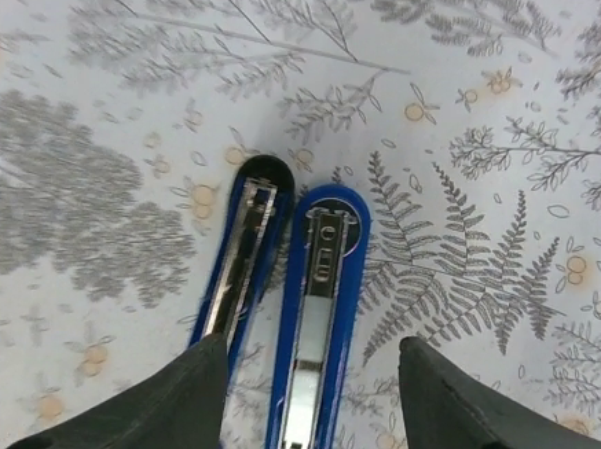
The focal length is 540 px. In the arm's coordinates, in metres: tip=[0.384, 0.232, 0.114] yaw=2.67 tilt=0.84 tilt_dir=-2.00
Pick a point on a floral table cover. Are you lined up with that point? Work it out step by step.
Floral table cover: at (534, 110)
Spot straight below the gripper: (322, 318)
Offset right in the image ≈ 0.098 m
Offset up in the image ≈ 0.096 m
Image right, in the arm's axes = (cos(yaw), sin(yaw)) = (cos(2.67), sin(2.67)) = (-0.891, 0.454)
Image up, in the arm's axes = (-sin(yaw), cos(yaw)) = (-0.454, -0.891)
Move = offset right × image right + offset up × image up = 0.098 × (-0.891, 0.454) + 0.096 × (-0.454, -0.891) = (-0.131, -0.041) m
Goal = tip + move = (0.384, 0.232) + (-0.131, -0.041) = (0.253, 0.191) m
Distance to move = √((-0.131)² + (-0.041)²) = 0.137 m
Lined up (within 0.02 m)? 0.137 ≥ 0.02, so no
